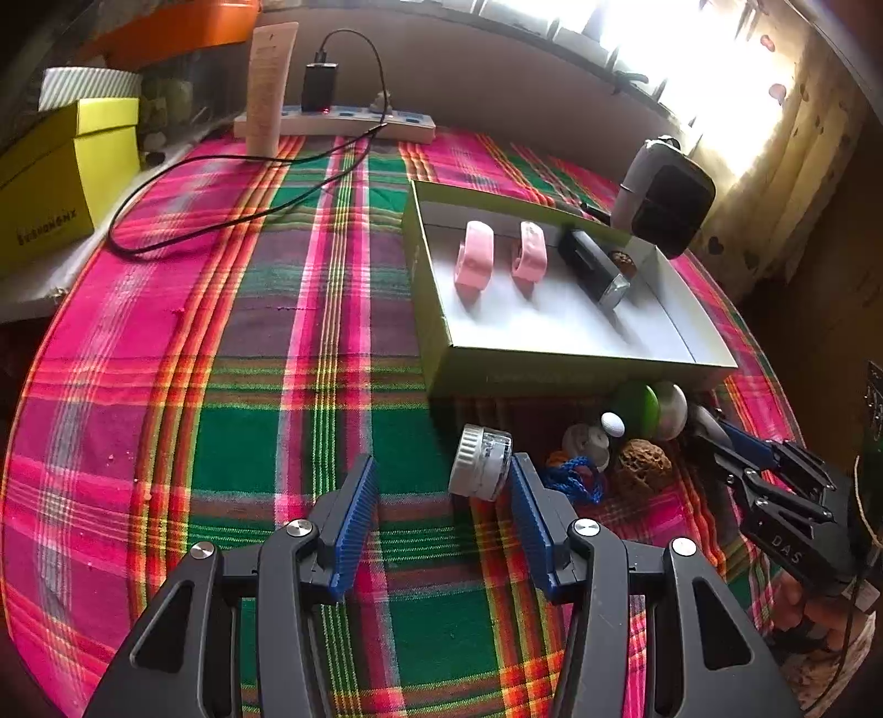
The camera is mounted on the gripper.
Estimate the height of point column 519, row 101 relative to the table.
Roughly 7.1 cm
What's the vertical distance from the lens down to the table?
Roughly 12.8 cm
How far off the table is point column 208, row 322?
Roughly 0.0 cm
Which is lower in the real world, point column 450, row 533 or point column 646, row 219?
Point column 450, row 533
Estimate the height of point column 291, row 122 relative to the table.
Roughly 1.6 cm
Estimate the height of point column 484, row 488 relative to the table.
Roughly 1.7 cm
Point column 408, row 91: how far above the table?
Roughly 3.9 cm
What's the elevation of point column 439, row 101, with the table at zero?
Roughly 3.0 cm
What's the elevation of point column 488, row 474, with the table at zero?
Roughly 2.1 cm
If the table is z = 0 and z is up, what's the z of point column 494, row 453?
Roughly 2.5 cm
